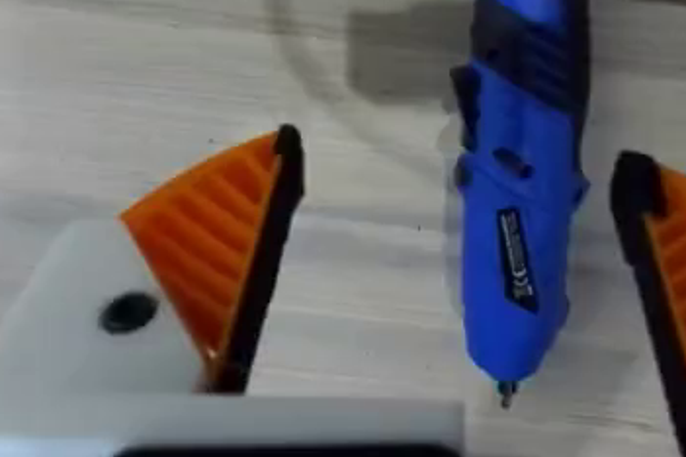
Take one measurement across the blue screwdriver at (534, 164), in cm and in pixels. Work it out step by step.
Actual size ≈ 4.8 cm
Edge pixels: (458, 164), (579, 164)
Size in the image = 579 - 458 = 121 px
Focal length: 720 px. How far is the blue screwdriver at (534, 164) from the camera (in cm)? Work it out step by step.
Distance from the camera = focal length * actual size / size in the image = 720 * 4.8 / 121 = 28.6 cm
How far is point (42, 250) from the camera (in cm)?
35.3
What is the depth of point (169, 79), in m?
0.315
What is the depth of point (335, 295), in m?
0.355
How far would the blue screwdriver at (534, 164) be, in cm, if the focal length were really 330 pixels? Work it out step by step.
Distance from the camera = focal length * actual size / size in the image = 330 * 4.8 / 121 = 13.1 cm
